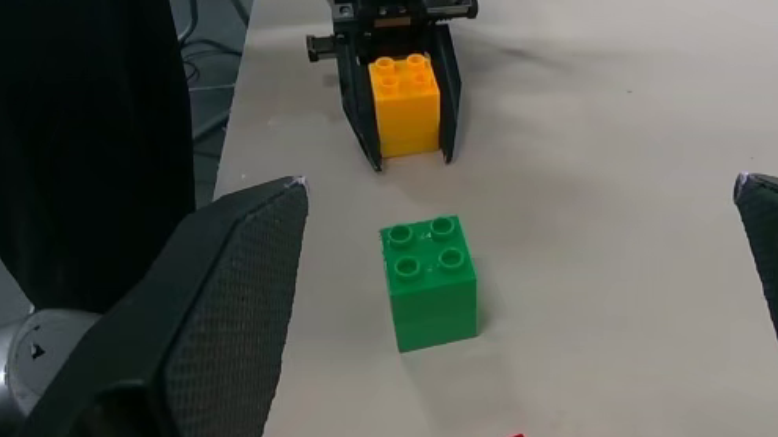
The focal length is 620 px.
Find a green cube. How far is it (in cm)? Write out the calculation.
Location: (428, 258)
Edge pixels: (421, 221), (442, 342)
Size in pixels = √((442 − 421)² + (342 − 221)²) = 123 px
True size ≈ 4.5 cm
Distance = focal length × true size ÷ size in pixels = 620 × 4.5 ÷ 123 = 22.7 cm
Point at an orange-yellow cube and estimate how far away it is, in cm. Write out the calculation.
Location: (406, 93)
Edge pixels: (401, 61), (414, 152)
Size in pixels = √((414 − 401)² + (152 − 61)²) = 92 px
True size ≈ 4.6 cm
Distance = focal length × true size ÷ size in pixels = 620 × 4.6 ÷ 92 = 31.0 cm
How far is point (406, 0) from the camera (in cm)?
31.3
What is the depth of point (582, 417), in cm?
20.6
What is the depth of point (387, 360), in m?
0.225
